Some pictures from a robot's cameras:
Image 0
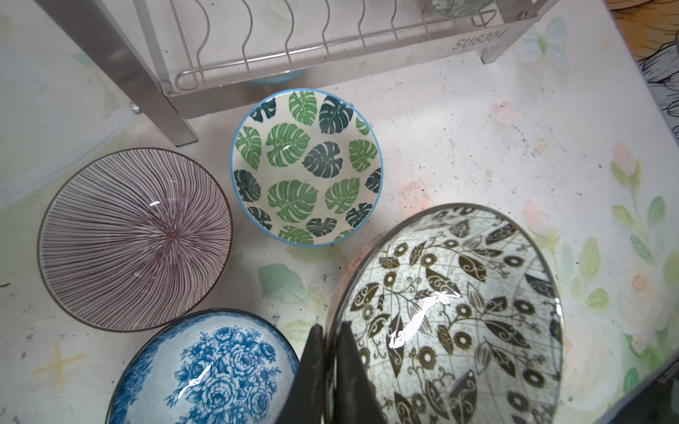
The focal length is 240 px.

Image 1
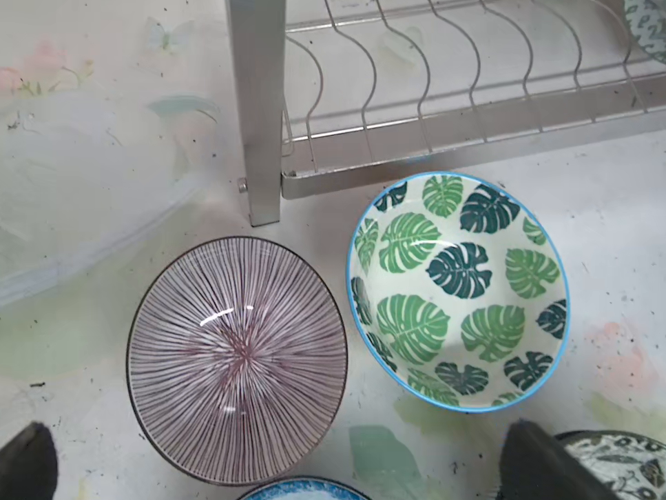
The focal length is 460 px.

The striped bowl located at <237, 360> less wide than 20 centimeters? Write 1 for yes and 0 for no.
1
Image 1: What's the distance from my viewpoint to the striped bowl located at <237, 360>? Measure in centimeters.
28.0 centimeters
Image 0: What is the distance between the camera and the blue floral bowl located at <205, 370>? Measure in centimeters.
19.0 centimeters
